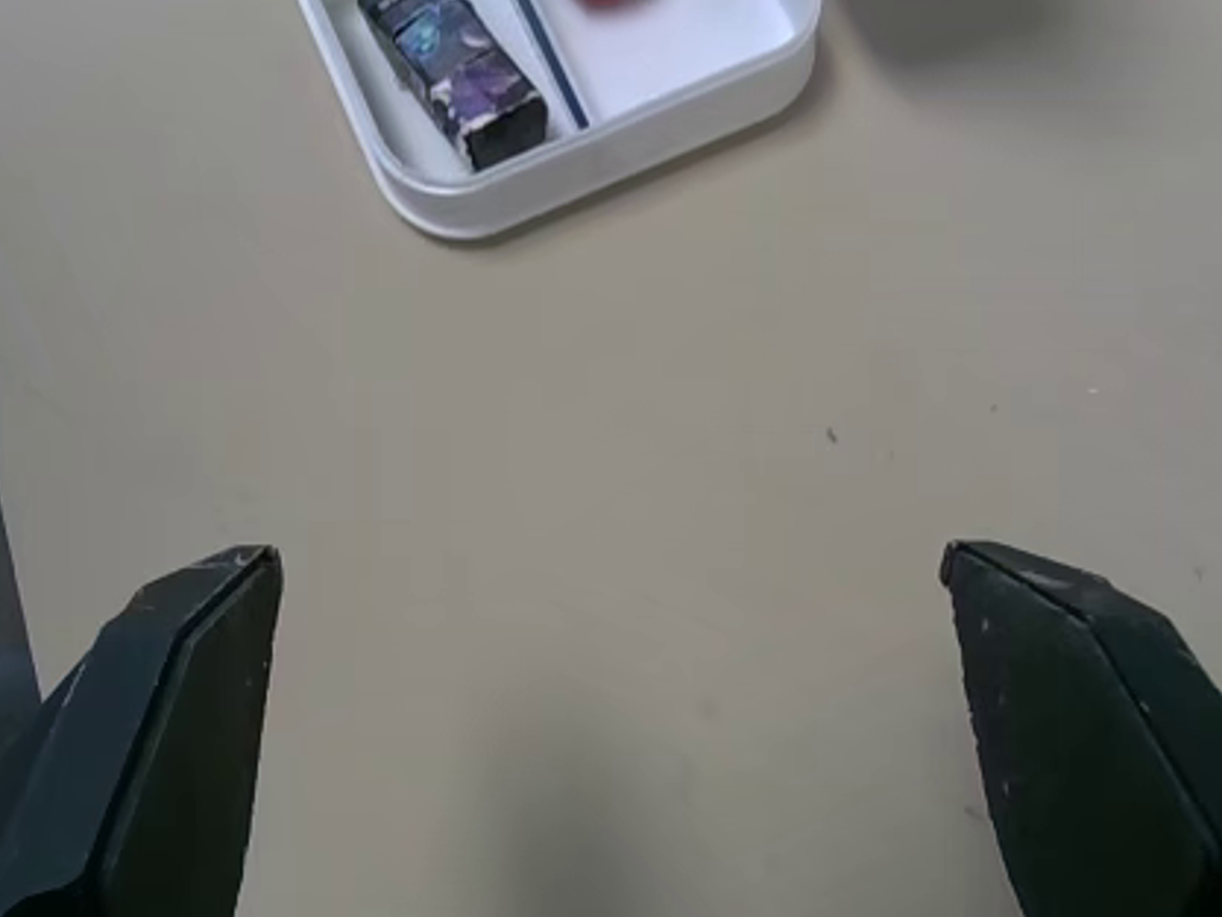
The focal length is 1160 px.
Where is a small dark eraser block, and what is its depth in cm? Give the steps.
Position in the image: (458, 51)
Edge pixels: (412, 90), (487, 33)
Apparent span = sqrt((487 - 412)^2 + (90 - 33)^2) = 94 px
Actual span ≈ 1.7 cm
Depth = focal length * actual span / apparent span = 1160 * 1.7 / 94 = 21.0 cm
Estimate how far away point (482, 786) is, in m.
0.18
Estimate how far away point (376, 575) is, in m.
0.20
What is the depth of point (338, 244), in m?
0.21
